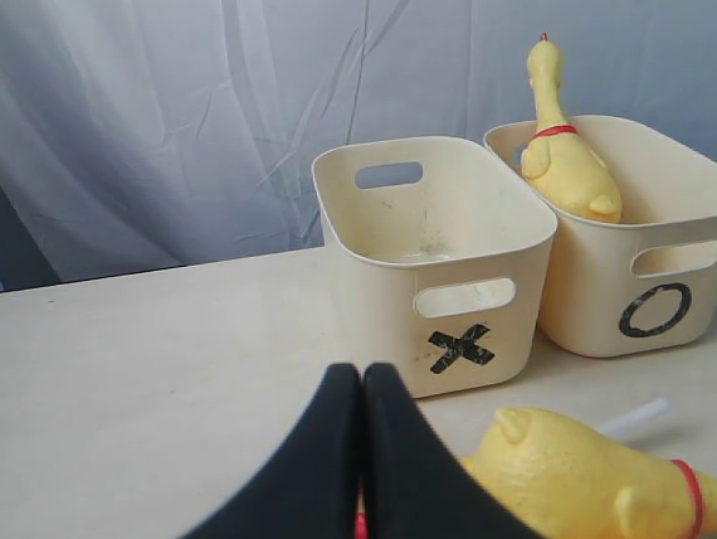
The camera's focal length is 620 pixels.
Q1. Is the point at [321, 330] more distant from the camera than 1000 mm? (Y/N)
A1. N

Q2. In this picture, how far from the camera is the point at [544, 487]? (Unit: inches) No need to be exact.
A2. The z-distance from the camera to the point at [544, 487] is 13 in.

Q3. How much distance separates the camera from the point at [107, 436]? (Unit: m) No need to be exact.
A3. The camera is separated from the point at [107, 436] by 0.51 m.

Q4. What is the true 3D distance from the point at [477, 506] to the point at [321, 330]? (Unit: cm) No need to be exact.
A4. From the point at [477, 506] to the point at [321, 330] it is 54 cm.

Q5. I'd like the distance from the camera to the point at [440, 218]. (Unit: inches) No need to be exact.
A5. The camera sees the point at [440, 218] at a depth of 27 in.

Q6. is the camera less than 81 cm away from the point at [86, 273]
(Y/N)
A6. N

